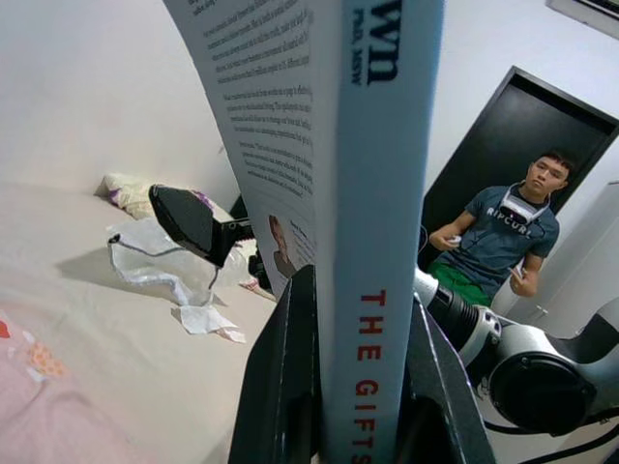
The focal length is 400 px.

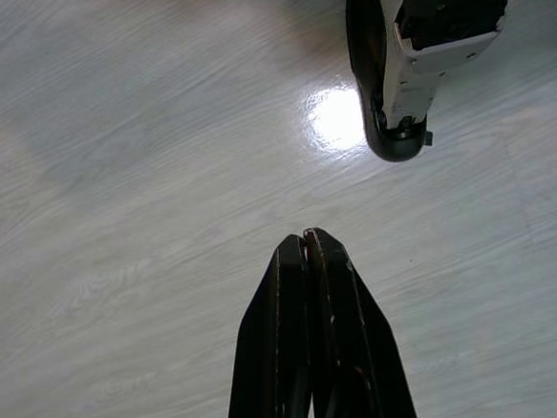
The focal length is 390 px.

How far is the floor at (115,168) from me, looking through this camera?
47.1 centimetres
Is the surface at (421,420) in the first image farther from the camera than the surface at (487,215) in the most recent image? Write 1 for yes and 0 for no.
0
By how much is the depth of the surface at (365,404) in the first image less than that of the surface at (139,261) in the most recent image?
46.3 centimetres
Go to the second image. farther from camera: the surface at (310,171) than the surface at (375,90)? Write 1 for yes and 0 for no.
1
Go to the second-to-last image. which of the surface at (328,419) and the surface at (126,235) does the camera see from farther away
the surface at (126,235)
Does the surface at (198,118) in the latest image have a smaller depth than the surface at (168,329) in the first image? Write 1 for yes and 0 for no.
1
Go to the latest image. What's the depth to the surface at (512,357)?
56.0 centimetres
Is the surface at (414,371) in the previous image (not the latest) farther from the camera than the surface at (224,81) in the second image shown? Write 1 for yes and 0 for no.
0
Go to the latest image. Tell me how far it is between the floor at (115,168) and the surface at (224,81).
17.4 centimetres
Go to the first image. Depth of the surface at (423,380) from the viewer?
6.7 centimetres
